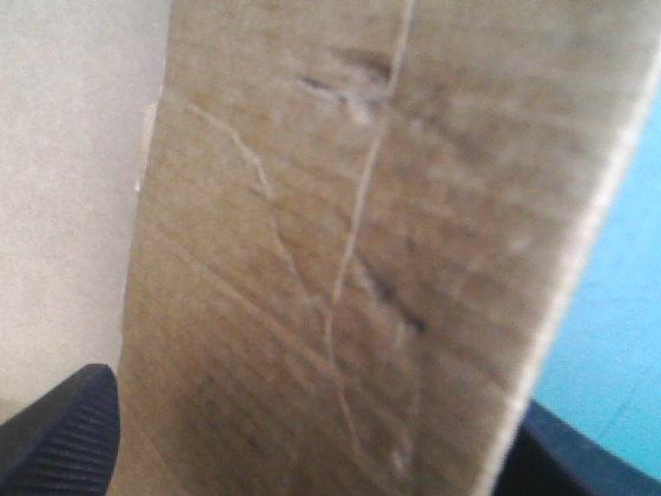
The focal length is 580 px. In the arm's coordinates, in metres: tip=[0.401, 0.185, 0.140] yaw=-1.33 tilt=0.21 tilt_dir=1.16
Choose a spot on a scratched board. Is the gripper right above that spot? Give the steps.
Scratched board: at (355, 271)
Spot straight below the gripper: (289, 408)
Error right in the image: about 0.013 m
Error up in the image: about 0.039 m
Image right, in the arm's axes = (cos(yaw), sin(yaw)) = (cos(-1.33), sin(-1.33)) = (0.238, -0.971)
Image up, in the arm's axes = (-sin(yaw), cos(yaw)) = (0.971, 0.238)
Move = error right * image right + error up * image up = 0.013 * (0.238, -0.971) + 0.039 * (0.971, 0.238) = (0.041, -0.003) m
New position = tip + move = (0.401, 0.185) + (0.041, -0.003) = (0.442, 0.182) m
Distance to move = sqrt(0.041^2 + (-0.003)^2) = 0.041 m
Lined up (within 0.02 m)? 0.041 >= 0.02, so no
